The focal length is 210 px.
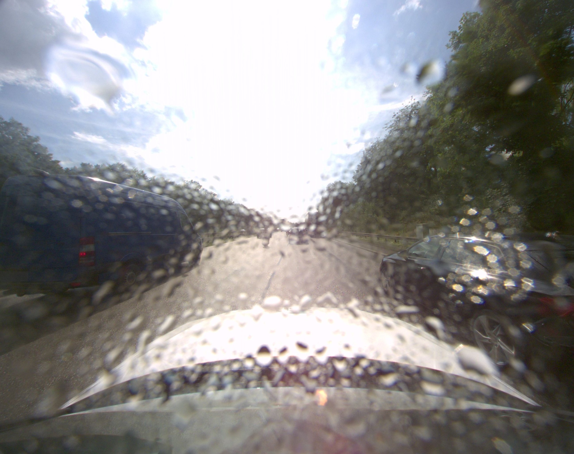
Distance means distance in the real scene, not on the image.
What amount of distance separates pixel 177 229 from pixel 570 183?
1758 cm

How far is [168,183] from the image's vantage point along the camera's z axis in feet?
209

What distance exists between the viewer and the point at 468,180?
1860 cm

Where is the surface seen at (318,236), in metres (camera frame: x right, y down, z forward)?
(4.41, 1.62, 34.02)

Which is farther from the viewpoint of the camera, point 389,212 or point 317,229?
point 317,229

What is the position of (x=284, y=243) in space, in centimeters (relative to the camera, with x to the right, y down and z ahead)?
(-70, 172, 2118)

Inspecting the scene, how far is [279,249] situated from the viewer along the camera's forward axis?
15.4 m

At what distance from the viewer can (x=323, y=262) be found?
9111mm

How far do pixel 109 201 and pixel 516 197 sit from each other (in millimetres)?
17012

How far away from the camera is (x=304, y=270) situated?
7.64 metres

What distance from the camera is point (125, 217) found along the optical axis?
5.15 m

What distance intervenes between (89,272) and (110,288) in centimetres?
62

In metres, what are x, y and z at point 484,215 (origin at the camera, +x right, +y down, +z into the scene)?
(12.53, -0.68, 13.94)

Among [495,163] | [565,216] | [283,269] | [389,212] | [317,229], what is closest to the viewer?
[283,269]

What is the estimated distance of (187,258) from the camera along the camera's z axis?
26.4ft

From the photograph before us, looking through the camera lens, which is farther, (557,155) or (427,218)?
(427,218)

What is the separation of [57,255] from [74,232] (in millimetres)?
435

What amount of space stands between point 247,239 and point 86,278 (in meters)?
26.2

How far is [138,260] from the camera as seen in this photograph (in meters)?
5.37

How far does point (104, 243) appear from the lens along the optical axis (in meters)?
4.46

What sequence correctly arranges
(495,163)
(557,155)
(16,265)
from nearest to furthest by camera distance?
(16,265) → (557,155) → (495,163)

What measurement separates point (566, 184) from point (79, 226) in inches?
734

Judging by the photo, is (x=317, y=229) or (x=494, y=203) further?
(x=317, y=229)
